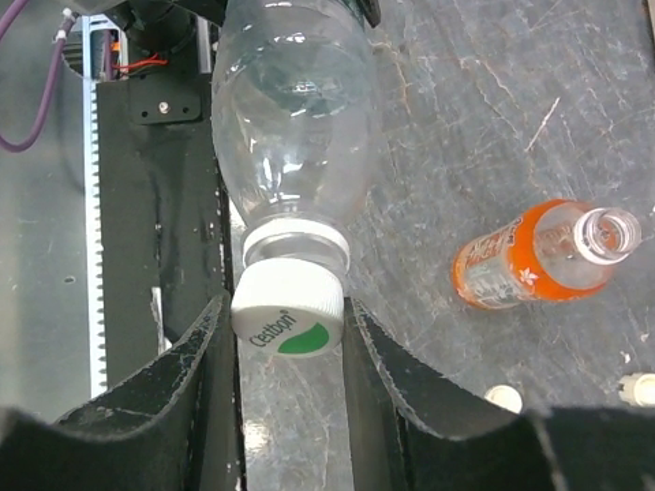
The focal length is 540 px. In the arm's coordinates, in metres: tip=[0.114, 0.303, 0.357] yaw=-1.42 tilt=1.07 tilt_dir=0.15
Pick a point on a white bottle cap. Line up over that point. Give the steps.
White bottle cap: pixel (287, 308)
Going straight down, the gripper lands at: (290, 310)
Offset right in the image ≈ 0.000 m
Offset up in the image ≈ -0.001 m
Image right, in the arm's axes = (cos(yaw), sin(yaw)) = (cos(-1.42), sin(-1.42)) = (0.150, -0.989)
Image up, in the arm's axes = (-sin(yaw), cos(yaw)) = (0.989, 0.150)
Move = offset right × image right + offset up × image up = 0.000 × (0.150, -0.989) + (-0.001) × (0.989, 0.150) = (-0.001, 0.000) m
New position = tip + move = (0.114, 0.303) + (-0.001, 0.000) = (0.113, 0.303) m
Length of the move = √((-0.001)² + 0.000²) = 0.001 m
Lined up to begin with (within 0.02 m)? 0.001 < 0.02, so yes
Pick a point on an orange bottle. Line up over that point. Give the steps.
Orange bottle: pixel (560, 251)
Going straight down, the gripper lands at: (290, 310)
Offset right in the image ≈ 0.153 m
Offset up in the image ≈ 0.042 m
Image right, in the arm's axes = (cos(yaw), sin(yaw)) = (cos(-1.42), sin(-1.42)) = (0.150, -0.989)
Image up, in the arm's axes = (-sin(yaw), cos(yaw)) = (0.989, 0.150)
Move = offset right × image right + offset up × image up = 0.153 × (0.150, -0.989) + 0.042 × (0.989, 0.150) = (0.064, -0.145) m
New position = tip + move = (0.114, 0.303) + (0.064, -0.145) = (0.178, 0.158) m
Length of the move = √(0.064² + (-0.145)²) = 0.158 m
Lined up to begin with (within 0.02 m)? 0.158 ≥ 0.02, so no
